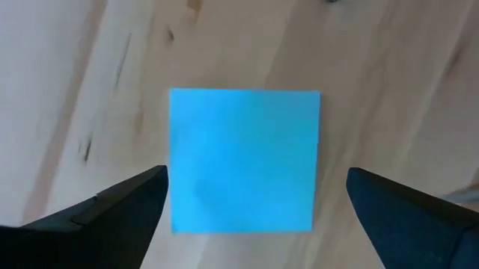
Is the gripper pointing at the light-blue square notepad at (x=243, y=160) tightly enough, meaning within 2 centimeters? Yes.
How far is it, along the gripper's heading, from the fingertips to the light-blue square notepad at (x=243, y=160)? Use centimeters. Estimated 1.9 centimeters.
